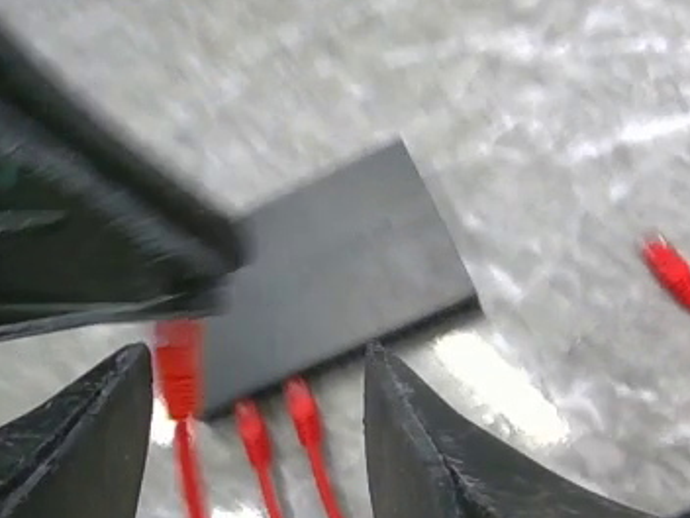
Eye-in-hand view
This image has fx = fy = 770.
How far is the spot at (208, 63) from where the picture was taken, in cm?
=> 51.0 cm
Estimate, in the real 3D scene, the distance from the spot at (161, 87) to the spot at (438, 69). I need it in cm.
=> 18.5 cm
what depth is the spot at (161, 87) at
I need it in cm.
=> 51.2 cm
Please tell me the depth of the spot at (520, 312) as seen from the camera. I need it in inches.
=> 15.6 in
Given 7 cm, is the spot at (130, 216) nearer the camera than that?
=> nope
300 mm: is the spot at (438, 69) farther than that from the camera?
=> yep
